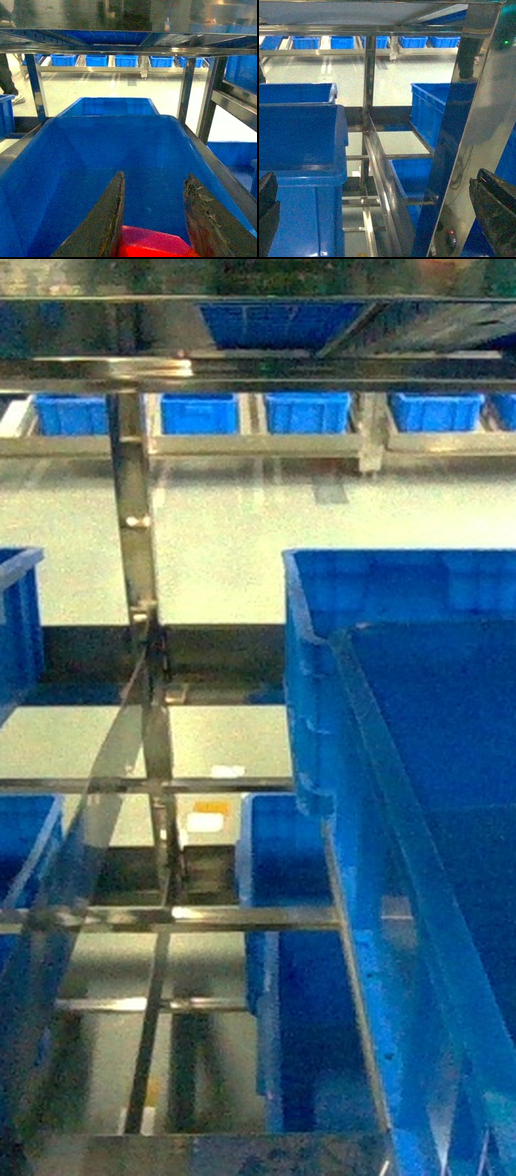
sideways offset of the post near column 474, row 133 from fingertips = 0.078 m to the right.
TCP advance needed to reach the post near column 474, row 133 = 0.070 m.
